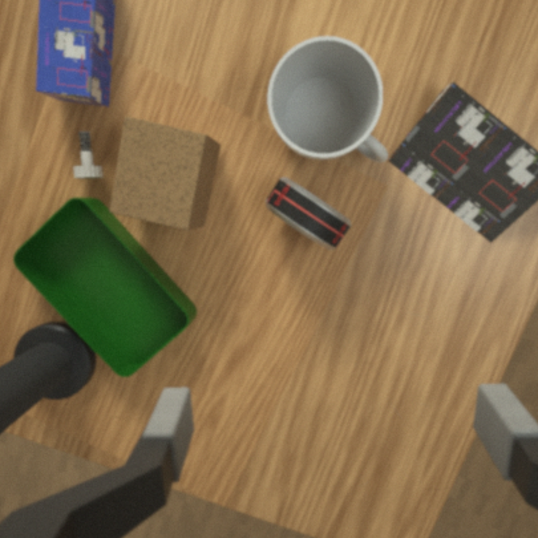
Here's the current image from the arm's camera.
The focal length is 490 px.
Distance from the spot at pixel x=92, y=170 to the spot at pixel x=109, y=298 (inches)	5.6
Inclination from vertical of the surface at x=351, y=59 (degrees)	3
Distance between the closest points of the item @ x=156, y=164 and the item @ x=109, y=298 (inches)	0.9
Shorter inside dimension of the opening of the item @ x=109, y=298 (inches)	4.0
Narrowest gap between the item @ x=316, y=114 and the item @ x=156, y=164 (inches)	2.4
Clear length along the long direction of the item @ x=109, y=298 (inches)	6.9
